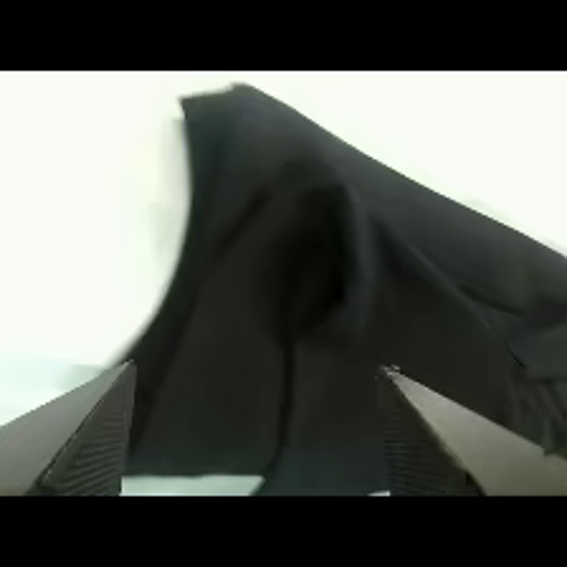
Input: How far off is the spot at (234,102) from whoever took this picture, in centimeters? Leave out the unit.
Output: 29.4
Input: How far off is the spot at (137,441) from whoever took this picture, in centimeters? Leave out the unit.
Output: 28.2
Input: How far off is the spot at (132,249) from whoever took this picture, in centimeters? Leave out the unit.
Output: 27.6
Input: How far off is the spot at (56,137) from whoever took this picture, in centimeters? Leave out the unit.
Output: 25.4
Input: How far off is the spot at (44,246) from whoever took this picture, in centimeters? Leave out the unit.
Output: 25.5
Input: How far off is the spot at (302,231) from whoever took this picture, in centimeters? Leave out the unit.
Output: 32.6
